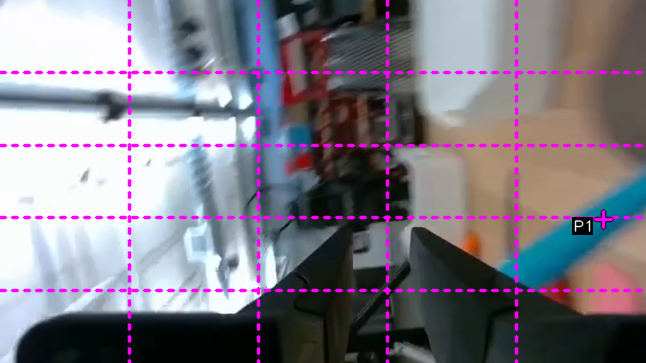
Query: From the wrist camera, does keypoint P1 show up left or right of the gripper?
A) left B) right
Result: B)
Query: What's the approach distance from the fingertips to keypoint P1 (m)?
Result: 0.016 metres
